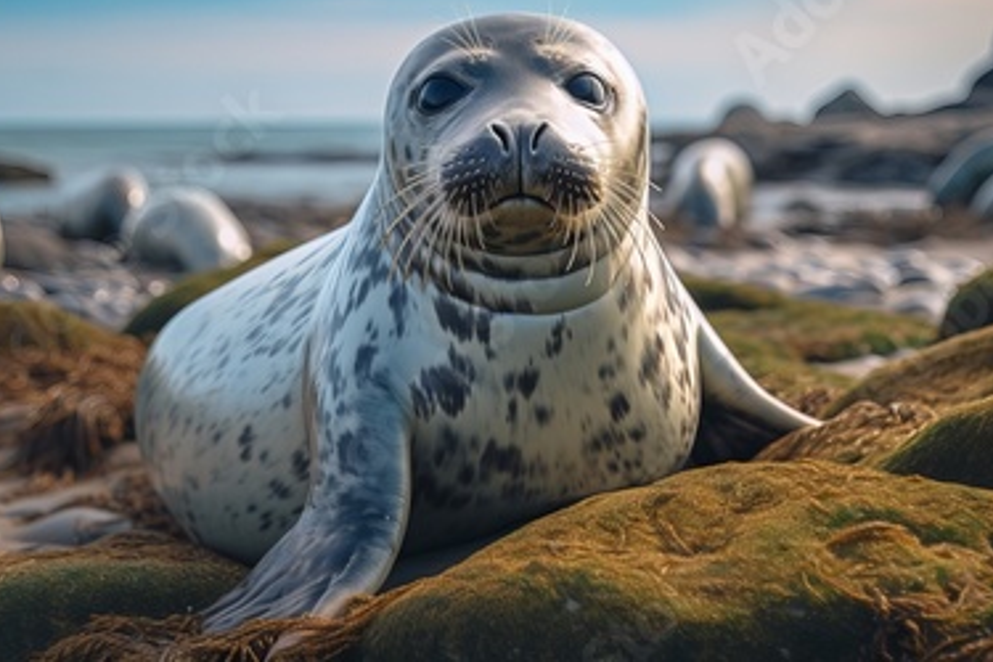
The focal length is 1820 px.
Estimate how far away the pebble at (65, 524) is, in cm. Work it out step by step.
Edge pixels: (18, 540), (121, 515)
True span ≈ 27.2 cm
Apparent span = √((121 - 18)² + (540 - 515)²) = 106 px
Distance from the camera = focal length · true span / apparent span = 1820 · 27.2 / 106 = 467.0 cm
